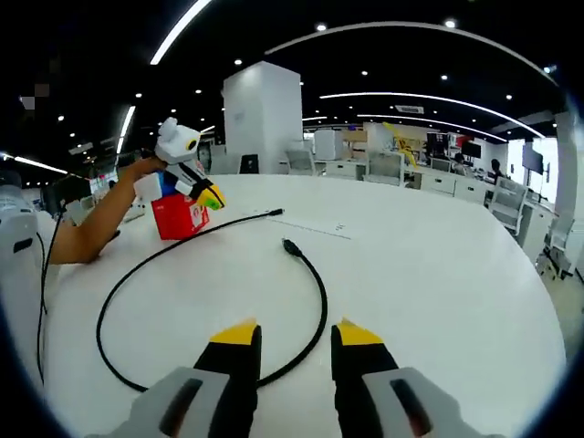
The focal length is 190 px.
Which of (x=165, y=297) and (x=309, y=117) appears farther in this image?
(x=309, y=117)

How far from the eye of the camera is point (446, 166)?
9.053 ft

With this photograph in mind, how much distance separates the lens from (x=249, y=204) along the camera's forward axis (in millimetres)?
562

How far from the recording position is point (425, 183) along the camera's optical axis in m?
1.705

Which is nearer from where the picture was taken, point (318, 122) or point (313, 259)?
point (313, 259)

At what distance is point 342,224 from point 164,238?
0.387 m

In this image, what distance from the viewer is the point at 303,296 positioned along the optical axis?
20.7 cm

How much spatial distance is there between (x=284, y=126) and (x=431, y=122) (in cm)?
543.1

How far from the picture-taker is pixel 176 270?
25.3 cm

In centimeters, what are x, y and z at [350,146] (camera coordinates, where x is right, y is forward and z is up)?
(89.9, 275.6, 134.5)

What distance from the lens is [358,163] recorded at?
210.1cm

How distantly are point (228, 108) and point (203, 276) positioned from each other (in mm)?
3634

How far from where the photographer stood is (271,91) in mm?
2468

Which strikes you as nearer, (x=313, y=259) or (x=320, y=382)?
(x=320, y=382)

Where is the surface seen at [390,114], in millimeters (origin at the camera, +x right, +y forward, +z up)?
(3032, 4722, 3692)

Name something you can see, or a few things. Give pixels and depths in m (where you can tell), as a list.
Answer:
- power strip (316, 225): 0.390 m
- red box (173, 217): 0.337 m
- cable (137, 268)

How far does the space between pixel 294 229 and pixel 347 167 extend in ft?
6.745

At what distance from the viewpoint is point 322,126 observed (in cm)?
513.6
